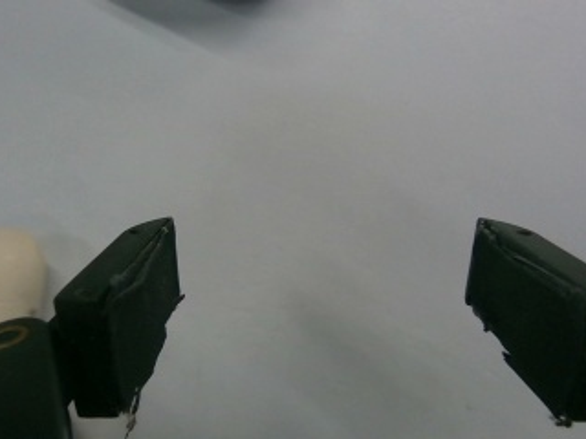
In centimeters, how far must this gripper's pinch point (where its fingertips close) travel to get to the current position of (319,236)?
5.9

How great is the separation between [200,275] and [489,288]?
0.108m

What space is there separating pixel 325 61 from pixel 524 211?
0.126 m

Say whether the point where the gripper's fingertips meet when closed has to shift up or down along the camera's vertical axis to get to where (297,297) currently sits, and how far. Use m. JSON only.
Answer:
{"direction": "down", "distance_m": 0.023}

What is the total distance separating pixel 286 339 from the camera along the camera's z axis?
0.152 metres

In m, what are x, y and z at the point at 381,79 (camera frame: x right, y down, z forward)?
(0.047, -0.075, 0.213)

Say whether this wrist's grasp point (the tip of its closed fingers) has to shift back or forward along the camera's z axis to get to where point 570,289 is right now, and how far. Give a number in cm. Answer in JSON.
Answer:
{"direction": "back", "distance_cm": 4.5}

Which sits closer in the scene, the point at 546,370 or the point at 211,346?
the point at 546,370

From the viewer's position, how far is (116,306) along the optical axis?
66 millimetres

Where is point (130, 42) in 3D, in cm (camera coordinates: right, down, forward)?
(-8.6, -9.4, 20.8)

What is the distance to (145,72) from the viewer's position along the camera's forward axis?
20.0cm

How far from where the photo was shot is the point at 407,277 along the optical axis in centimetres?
16.8

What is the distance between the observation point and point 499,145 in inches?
7.94

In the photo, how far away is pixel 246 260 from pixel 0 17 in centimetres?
19.2

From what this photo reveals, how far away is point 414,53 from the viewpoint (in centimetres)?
22.4

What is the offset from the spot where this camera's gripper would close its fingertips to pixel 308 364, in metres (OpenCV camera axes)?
(-0.002, 0.046, 0.036)

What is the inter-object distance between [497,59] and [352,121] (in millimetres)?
102

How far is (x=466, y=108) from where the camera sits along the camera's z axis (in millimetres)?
210

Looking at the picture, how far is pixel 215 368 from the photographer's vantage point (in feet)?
0.475

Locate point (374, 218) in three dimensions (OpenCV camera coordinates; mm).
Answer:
(36, 0, 177)

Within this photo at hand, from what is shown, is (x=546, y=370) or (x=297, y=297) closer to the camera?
(x=546, y=370)

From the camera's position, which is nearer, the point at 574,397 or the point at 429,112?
the point at 574,397

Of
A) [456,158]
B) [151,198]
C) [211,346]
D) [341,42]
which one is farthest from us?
[341,42]

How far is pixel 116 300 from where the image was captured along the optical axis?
67 mm

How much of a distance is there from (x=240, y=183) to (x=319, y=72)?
80 mm

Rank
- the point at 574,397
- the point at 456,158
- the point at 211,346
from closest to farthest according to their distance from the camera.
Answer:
the point at 574,397 → the point at 211,346 → the point at 456,158

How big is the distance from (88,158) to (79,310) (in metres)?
0.133
